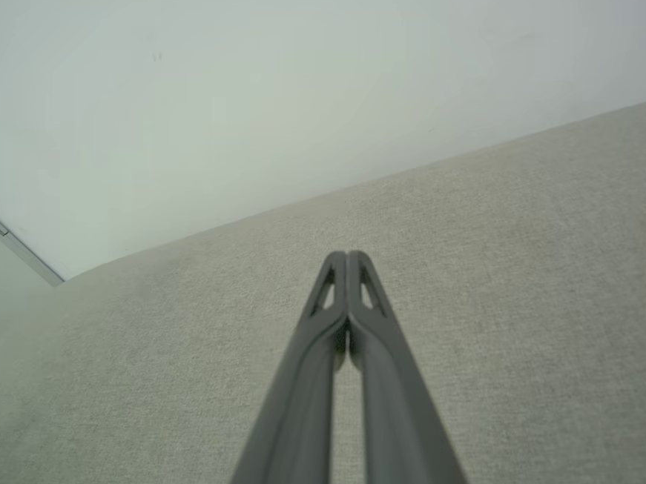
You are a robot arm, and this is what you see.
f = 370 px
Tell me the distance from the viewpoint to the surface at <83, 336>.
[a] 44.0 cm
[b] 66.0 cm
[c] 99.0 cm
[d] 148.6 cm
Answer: a
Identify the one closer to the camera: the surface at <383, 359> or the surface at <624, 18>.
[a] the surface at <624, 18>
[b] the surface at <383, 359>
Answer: b
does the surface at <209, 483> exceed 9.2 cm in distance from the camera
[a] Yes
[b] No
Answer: a
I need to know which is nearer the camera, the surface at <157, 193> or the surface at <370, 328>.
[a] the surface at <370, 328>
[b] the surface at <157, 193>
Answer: a
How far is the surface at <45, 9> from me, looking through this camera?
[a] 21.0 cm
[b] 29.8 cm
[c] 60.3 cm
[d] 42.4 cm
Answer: c
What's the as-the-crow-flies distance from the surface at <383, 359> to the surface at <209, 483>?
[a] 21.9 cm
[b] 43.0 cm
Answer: a
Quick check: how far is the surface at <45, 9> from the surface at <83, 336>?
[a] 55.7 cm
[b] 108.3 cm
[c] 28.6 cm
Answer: a
